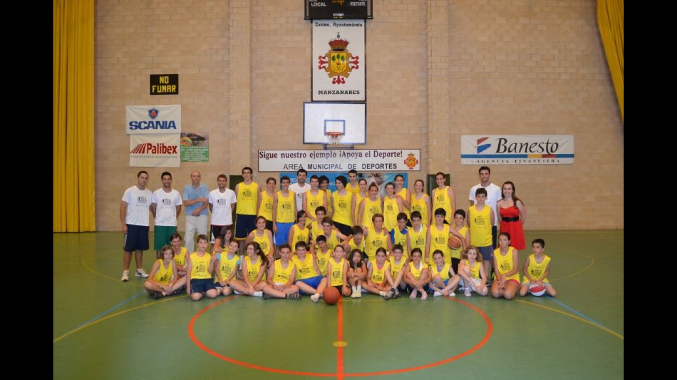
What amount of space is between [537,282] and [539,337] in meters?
1.78

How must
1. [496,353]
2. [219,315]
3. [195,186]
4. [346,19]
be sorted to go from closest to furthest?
[496,353] → [219,315] → [195,186] → [346,19]

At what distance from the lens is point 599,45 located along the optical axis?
44.3 ft

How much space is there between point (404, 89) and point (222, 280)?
849cm

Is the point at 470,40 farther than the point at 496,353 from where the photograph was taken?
Yes

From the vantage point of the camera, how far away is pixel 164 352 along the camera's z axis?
4605 mm

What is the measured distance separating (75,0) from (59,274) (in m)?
9.10

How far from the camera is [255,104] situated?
1334 cm

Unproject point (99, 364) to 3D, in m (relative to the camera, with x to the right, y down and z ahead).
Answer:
(-2.23, 1.62, 4.34)

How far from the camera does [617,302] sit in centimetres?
634

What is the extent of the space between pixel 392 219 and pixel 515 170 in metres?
7.05

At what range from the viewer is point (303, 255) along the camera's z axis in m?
6.84

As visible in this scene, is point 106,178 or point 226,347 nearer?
point 226,347

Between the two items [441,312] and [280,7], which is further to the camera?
[280,7]

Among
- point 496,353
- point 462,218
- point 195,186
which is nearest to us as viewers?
point 496,353

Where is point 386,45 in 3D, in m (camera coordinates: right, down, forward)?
(1.38, -4.11, 13.30)

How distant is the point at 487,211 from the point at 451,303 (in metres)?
1.68

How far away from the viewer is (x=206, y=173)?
1352 cm

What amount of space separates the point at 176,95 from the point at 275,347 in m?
10.5

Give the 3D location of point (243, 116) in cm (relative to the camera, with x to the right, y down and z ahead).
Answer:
(-266, -205, 1309)

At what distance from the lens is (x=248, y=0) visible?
1310 centimetres

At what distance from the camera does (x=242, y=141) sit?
13.1m

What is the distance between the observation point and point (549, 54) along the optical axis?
1343cm
